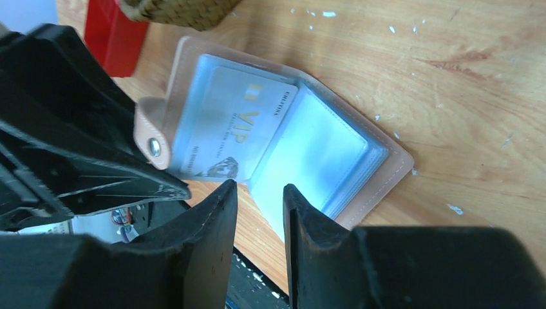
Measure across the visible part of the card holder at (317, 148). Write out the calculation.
Real span ≈ 13.2 cm
Edge pixels: (169, 85), (377, 203)
Apparent span = √((377 − 169)² + (203 − 85)²) = 239 px
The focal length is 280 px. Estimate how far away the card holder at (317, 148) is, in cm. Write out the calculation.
Distance = focal length × real span / apparent span = 280 × 13.2 / 239 = 15.5 cm
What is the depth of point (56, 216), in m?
0.18
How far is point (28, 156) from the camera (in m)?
0.15
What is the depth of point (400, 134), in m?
0.15
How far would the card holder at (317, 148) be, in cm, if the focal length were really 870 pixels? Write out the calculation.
Distance = focal length × real span / apparent span = 870 × 13.2 / 239 = 48.1 cm
